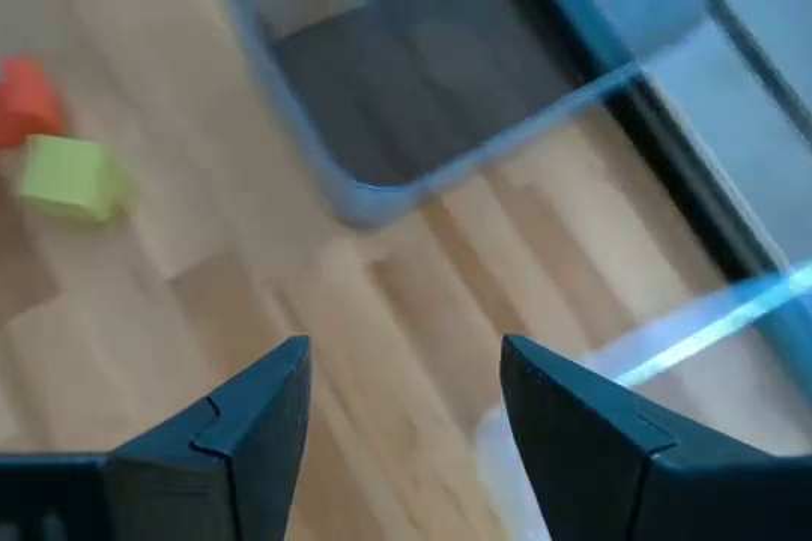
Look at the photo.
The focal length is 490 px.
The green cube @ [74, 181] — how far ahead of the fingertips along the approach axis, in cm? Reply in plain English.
Depth-wise, along the approach, the green cube @ [74, 181] lies in front of the fingers by 12.7 centimeters.
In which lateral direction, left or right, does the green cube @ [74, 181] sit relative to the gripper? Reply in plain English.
With the gripper as reference, the green cube @ [74, 181] sits to the left.
